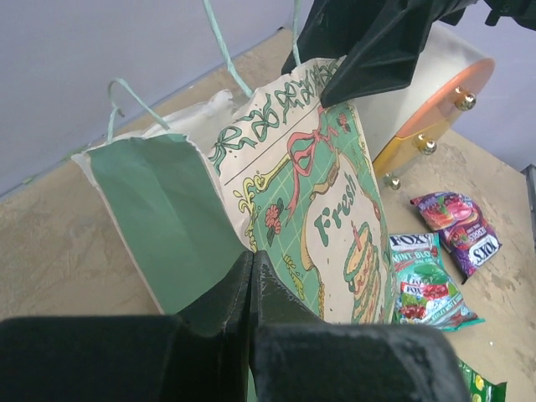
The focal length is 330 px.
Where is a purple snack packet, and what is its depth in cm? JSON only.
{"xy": [450, 213], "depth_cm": 53.7}
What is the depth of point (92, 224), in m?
0.366
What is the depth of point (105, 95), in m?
0.427
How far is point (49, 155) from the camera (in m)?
0.395
